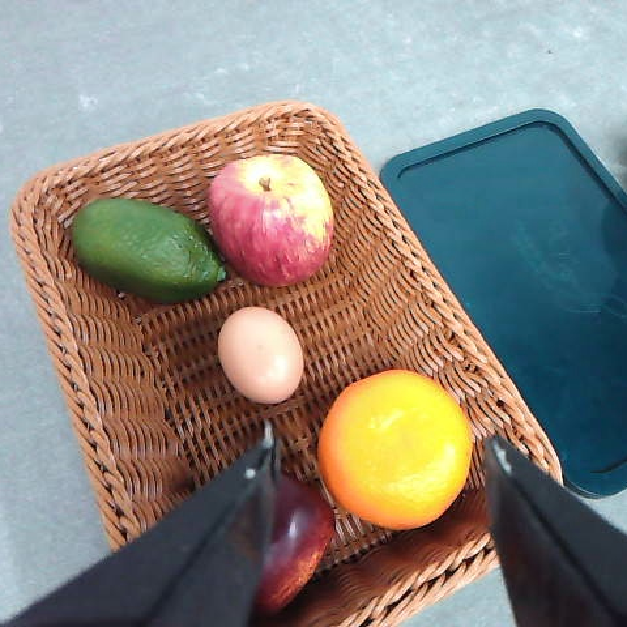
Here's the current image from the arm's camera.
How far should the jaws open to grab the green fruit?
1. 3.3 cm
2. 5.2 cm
2.
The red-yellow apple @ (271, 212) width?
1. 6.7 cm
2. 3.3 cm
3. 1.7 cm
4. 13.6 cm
1.
